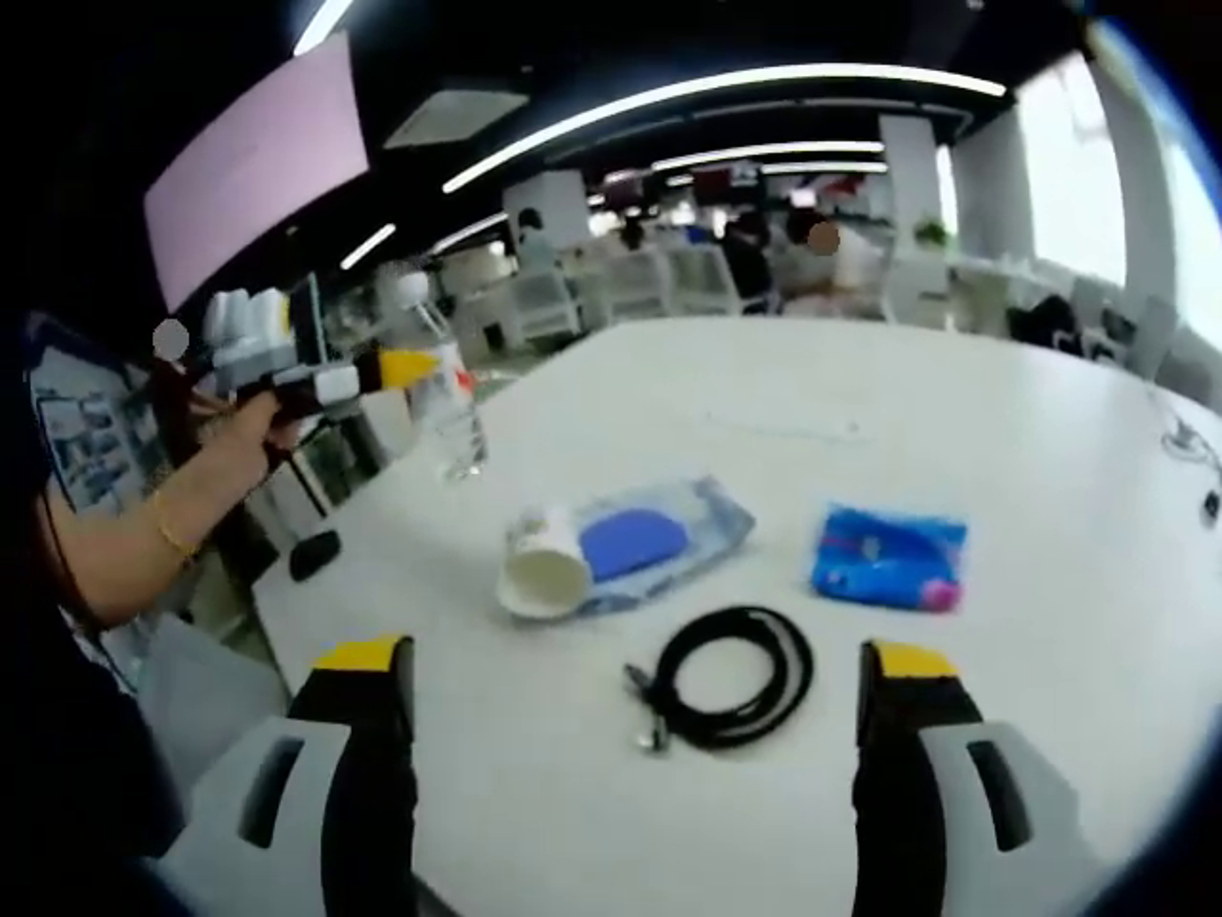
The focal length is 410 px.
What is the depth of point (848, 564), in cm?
28.3
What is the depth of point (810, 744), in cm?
18.5
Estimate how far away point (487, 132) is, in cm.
322.1
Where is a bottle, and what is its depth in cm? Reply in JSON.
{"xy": [443, 411], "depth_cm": 29.7}
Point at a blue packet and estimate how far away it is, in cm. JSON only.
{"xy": [875, 558], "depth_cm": 27.7}
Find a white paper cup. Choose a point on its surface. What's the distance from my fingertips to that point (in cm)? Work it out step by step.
Where the fingertips would meet: pixel (663, 630), depth ~ 12.8 cm
White paper cup: pixel (545, 581), depth ~ 29.4 cm
Ahead = object depth - fingertip depth = 29.4 - 12.8 = 16.6 cm
Right of the fingertips ~ -7.5 cm
Down from the fingertips ~ 3.3 cm
Distance = sqrt(ahead**2 + right**2 + down**2) = sqrt(16.6**2 + (-7.5)**2 + 3.3**2) = 18.5 cm
